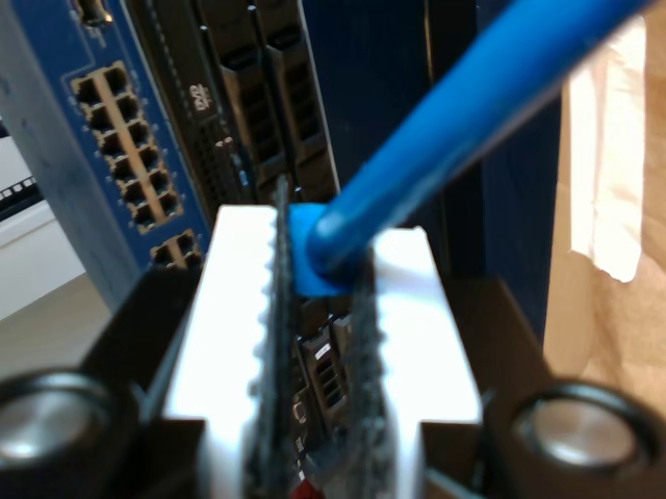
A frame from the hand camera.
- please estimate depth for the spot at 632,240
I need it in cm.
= 34.9
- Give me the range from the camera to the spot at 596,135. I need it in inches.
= 13.1
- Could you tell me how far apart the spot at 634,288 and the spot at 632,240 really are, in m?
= 0.034
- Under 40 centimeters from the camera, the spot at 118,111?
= Yes.
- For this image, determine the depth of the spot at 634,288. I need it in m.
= 0.367
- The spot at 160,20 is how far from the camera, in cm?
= 29.0
